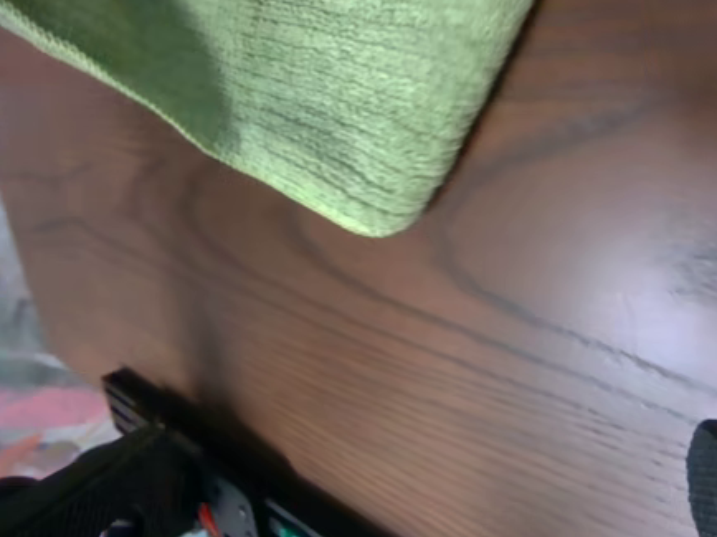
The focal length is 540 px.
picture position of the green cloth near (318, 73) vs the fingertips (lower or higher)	Higher
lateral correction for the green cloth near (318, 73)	Left
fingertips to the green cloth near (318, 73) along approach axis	153 mm
